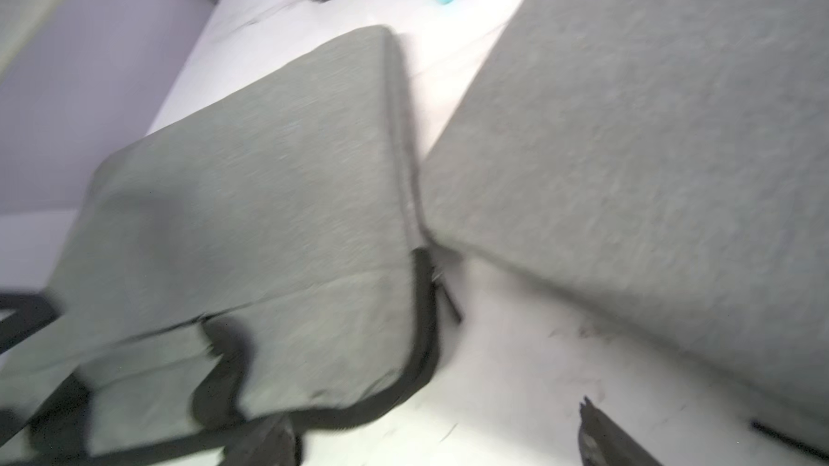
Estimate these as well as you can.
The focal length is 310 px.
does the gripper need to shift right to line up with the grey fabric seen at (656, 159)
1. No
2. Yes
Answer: 2
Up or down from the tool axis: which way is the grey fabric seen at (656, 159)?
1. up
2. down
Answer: 1
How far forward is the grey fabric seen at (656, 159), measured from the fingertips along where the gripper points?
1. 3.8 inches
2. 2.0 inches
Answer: 1
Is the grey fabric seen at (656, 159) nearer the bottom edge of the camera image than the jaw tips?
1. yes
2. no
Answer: 2
